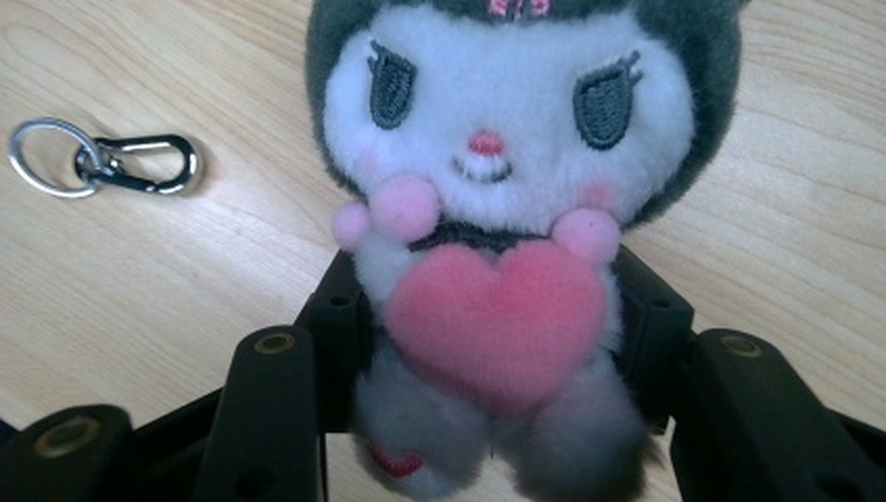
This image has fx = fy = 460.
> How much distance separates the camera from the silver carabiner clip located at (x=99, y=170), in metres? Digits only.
0.166
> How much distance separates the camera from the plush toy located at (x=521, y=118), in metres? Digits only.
0.071
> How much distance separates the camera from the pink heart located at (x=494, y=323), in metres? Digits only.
0.073
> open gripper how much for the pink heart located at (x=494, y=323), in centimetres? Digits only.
3.2
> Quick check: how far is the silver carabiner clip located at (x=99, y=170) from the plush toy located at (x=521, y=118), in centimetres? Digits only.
16.8
